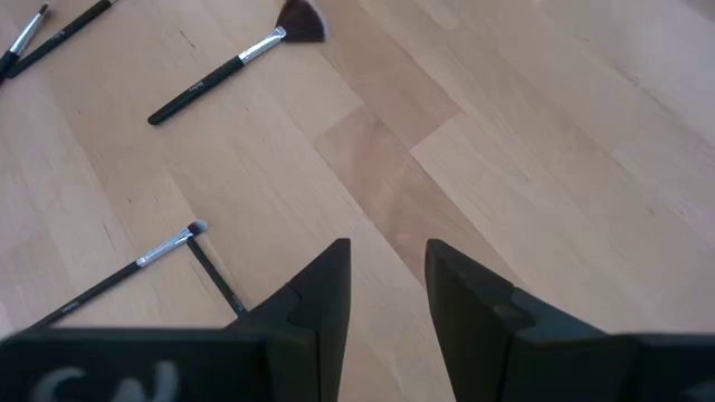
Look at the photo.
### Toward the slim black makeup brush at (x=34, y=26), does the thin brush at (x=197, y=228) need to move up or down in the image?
up

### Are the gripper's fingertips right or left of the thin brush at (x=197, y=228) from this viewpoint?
right

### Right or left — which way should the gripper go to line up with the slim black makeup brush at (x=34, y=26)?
left

